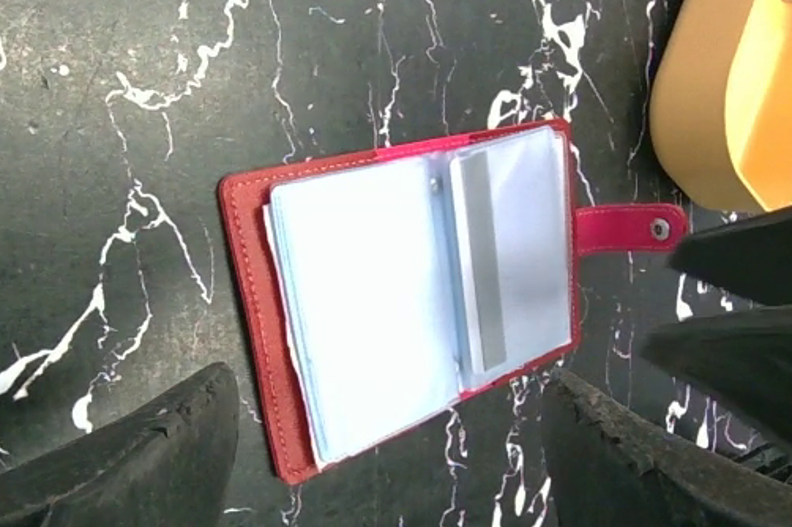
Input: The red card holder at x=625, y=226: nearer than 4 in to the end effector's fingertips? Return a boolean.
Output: False
